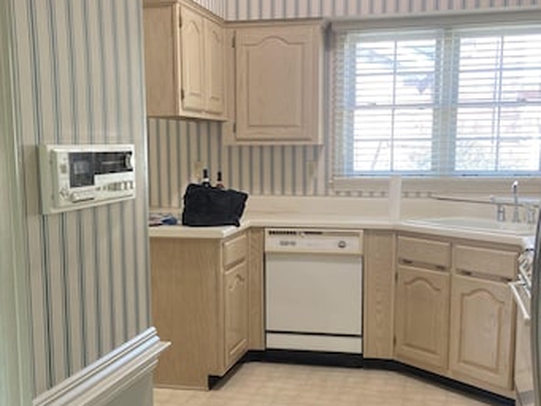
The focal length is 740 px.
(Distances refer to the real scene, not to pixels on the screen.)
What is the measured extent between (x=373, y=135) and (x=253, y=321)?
1.44m

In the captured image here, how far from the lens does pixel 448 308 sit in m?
3.99

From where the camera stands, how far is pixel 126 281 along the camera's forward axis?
1820mm

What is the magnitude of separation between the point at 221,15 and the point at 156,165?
3.43ft

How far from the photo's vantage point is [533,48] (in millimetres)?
4602

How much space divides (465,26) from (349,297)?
1815mm

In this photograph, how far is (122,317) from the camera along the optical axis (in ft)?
5.89

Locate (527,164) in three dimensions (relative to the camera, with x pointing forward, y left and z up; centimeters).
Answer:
(462, -156, 23)

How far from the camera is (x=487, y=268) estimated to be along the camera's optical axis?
3.74m

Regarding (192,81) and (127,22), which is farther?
(192,81)

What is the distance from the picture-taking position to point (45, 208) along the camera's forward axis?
1.41m

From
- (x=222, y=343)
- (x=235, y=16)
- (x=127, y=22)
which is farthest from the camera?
(x=235, y=16)

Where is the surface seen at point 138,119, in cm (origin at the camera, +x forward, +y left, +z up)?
(189, 34, 21)

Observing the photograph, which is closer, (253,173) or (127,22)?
(127,22)

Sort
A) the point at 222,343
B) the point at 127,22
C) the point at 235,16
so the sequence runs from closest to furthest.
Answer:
1. the point at 127,22
2. the point at 222,343
3. the point at 235,16

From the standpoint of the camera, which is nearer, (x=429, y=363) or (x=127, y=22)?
(x=127, y=22)

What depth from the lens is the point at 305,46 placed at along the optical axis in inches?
181

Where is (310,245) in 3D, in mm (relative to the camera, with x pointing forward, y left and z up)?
(4346, -231, -249)

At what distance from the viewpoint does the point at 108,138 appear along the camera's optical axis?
1710mm

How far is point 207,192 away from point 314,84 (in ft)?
3.33

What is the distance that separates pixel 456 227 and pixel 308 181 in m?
1.15

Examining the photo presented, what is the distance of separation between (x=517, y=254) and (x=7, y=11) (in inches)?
113

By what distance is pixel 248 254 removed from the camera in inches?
174
